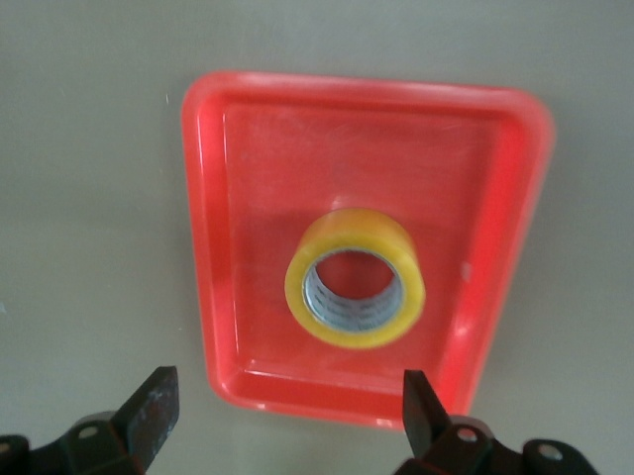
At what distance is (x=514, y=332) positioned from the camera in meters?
0.36

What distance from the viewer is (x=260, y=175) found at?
328 millimetres

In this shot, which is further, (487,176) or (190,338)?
(190,338)

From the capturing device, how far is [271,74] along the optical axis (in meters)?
0.28

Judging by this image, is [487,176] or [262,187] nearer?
[487,176]

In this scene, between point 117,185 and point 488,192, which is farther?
point 117,185

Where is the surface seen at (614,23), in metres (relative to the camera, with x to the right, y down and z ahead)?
(0.194, -0.142, 0.250)

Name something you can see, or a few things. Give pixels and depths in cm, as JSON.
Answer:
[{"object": "tape", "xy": [355, 292], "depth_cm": 36.6}, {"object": "tray", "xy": [208, 247], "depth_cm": 33.2}]

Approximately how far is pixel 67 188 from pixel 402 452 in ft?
1.52

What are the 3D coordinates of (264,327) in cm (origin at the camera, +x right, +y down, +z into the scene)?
(-5.8, 9.1, 39.7)

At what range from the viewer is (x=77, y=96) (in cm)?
32.0

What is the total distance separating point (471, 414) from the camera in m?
0.41

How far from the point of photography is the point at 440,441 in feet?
0.34

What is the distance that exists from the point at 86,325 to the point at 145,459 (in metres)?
0.37

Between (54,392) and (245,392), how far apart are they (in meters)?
0.27

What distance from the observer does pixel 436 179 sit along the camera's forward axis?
1.014ft

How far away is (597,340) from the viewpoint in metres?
0.35

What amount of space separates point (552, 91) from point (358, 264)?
0.20 meters
